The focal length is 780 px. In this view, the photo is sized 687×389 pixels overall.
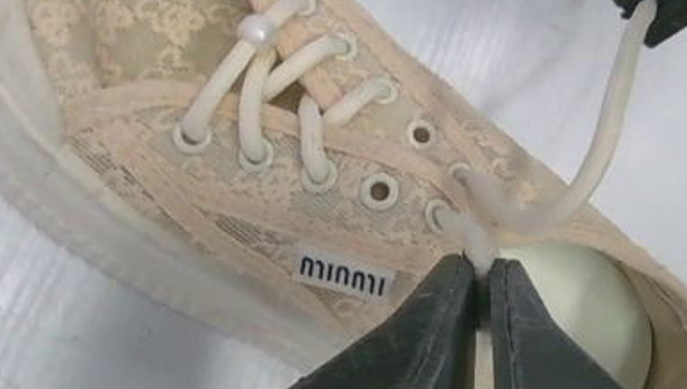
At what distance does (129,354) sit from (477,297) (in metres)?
0.120

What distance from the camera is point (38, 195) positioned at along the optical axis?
0.208 metres

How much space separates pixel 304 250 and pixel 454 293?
0.076 m

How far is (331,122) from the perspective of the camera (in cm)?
19.9

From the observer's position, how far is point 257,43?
198mm

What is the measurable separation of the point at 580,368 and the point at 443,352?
0.062 ft

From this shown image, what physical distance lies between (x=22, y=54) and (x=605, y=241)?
148 millimetres

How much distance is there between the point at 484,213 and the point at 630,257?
4.4 centimetres

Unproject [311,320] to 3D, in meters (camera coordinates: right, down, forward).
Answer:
(-0.007, 0.031, 0.199)

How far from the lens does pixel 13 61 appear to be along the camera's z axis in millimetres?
191

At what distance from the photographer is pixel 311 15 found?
212 millimetres

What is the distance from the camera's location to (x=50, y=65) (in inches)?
7.59

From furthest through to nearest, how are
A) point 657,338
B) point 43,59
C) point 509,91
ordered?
1. point 509,91
2. point 657,338
3. point 43,59

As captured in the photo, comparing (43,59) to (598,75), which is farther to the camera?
(598,75)

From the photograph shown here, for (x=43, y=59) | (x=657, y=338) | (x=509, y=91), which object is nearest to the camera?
(x=43, y=59)

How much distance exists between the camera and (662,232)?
296 millimetres

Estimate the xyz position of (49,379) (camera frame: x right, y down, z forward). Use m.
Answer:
(-0.075, 0.049, 0.224)

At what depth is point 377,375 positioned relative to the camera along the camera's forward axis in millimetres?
89

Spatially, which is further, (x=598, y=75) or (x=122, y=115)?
(x=598, y=75)

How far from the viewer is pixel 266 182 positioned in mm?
196

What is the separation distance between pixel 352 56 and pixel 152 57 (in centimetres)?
5.1

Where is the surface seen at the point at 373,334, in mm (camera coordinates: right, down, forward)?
(4, 18, 104)
